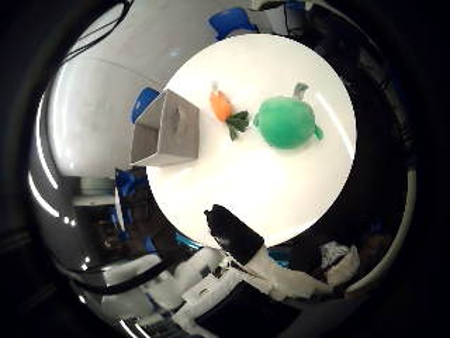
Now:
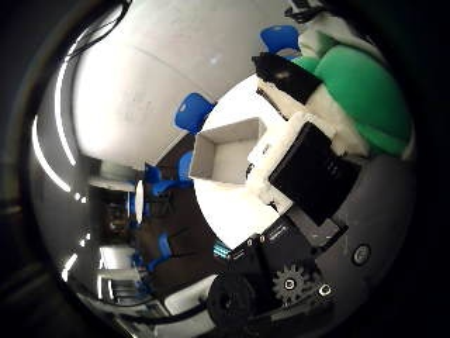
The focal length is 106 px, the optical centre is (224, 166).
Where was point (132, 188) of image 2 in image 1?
[113, 199]
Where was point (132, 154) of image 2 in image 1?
[106, 163]
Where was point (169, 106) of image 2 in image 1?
[127, 106]
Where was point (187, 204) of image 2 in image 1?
hidden
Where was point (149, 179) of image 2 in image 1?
[122, 184]
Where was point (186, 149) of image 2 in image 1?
hidden
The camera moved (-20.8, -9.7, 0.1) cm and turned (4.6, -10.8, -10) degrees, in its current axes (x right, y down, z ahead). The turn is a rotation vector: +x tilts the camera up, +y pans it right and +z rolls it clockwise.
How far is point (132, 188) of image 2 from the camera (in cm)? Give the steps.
Match in image 1: (113, 199)
Lens distortion: too large to triangulate
Depth ≈ 431.9 cm
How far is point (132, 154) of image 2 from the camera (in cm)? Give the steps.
Match in image 1: (106, 163)
Lens distortion: too large to triangulate
Depth ≈ 287.5 cm
